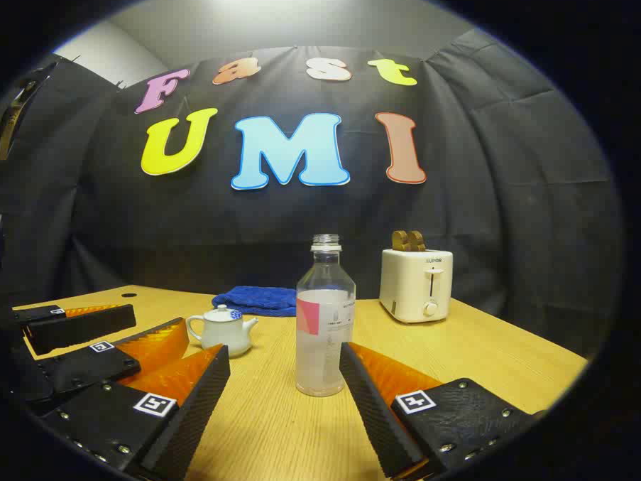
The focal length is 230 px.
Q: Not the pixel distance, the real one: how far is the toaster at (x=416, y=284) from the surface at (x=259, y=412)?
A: 13.8 inches.
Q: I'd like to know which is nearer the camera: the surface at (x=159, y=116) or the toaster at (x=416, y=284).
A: The toaster at (x=416, y=284).
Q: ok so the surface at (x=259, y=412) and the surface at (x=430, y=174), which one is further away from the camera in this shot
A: The surface at (x=430, y=174).
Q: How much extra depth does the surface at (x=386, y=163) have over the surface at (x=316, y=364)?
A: 18.0 inches.
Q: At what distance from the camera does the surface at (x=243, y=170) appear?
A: 24.2 inches.
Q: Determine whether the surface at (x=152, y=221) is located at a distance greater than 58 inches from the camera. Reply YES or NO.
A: NO.
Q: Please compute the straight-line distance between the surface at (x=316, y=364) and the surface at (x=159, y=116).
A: 44.0 inches.
